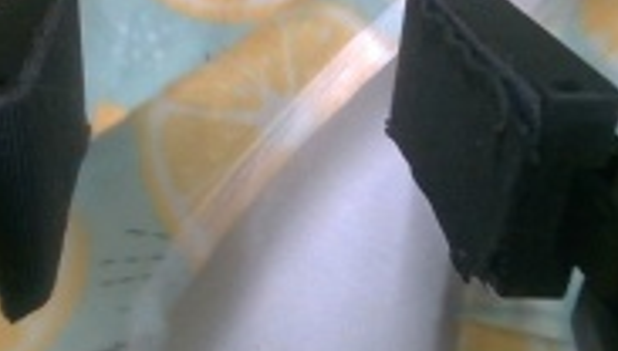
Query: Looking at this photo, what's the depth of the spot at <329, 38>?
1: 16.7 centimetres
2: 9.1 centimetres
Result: 1
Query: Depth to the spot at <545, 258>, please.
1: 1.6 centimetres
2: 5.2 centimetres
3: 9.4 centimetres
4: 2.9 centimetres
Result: 3
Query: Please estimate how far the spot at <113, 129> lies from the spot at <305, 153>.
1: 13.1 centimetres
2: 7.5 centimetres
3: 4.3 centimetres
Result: 3
